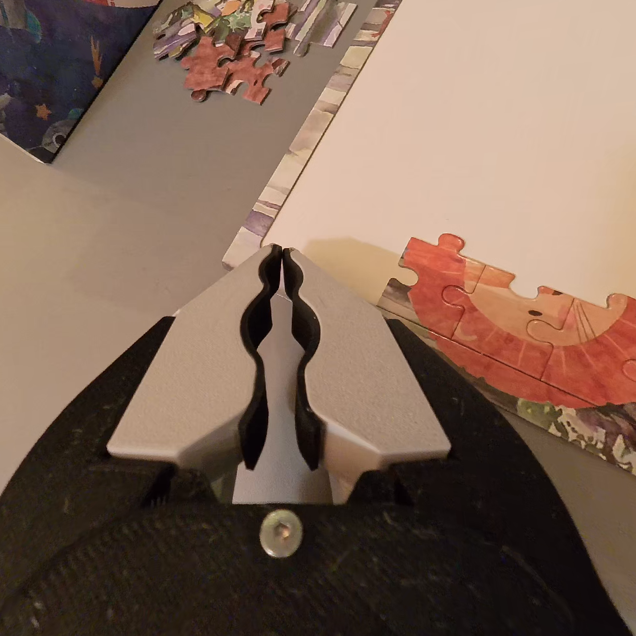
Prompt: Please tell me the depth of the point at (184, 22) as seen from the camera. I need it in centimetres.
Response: The camera is 20.7 centimetres from the point at (184, 22).

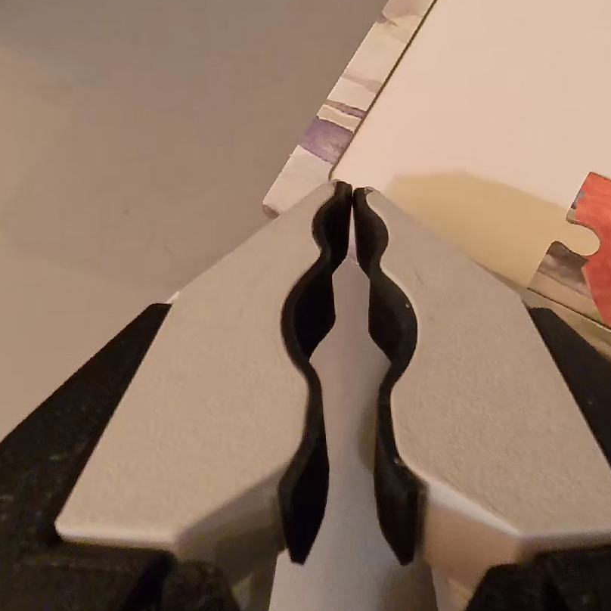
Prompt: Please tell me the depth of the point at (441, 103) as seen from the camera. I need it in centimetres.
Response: The camera is 16.3 centimetres from the point at (441, 103).

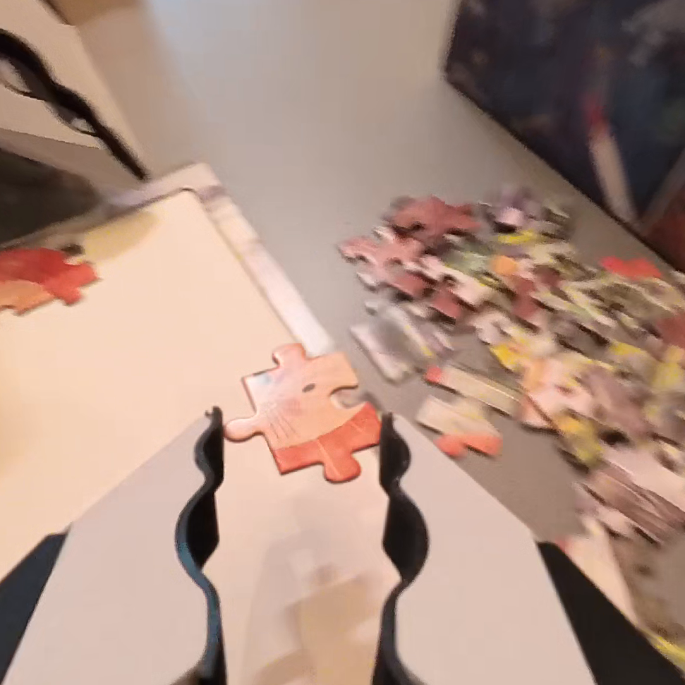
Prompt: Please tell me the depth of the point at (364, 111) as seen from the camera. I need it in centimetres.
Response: The camera is 34.8 centimetres from the point at (364, 111).

